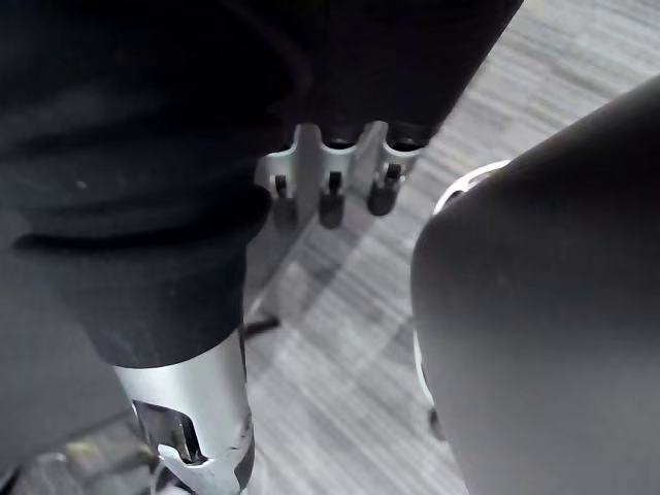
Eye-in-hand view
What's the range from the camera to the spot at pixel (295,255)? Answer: Around 661 mm.
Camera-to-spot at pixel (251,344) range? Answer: Around 696 mm.
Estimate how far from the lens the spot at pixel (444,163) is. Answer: Around 555 mm.
